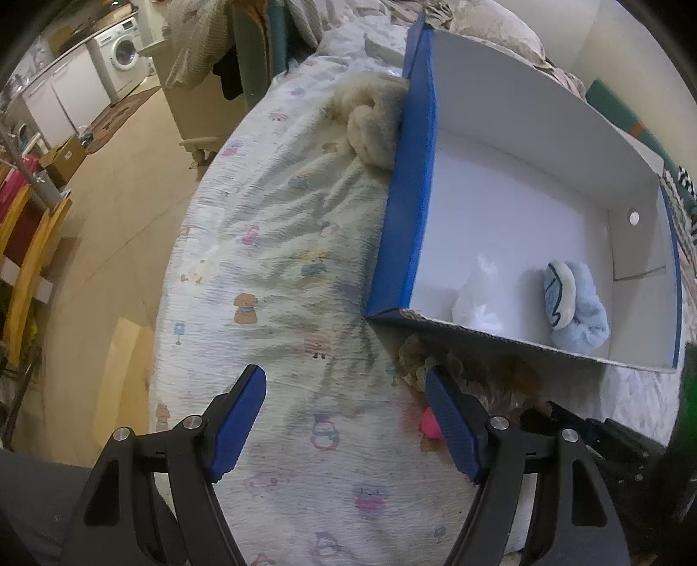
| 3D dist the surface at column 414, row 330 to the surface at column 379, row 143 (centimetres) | 18.1 |
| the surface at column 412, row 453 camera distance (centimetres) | 17.2 |
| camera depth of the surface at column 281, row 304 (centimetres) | 20.5 |
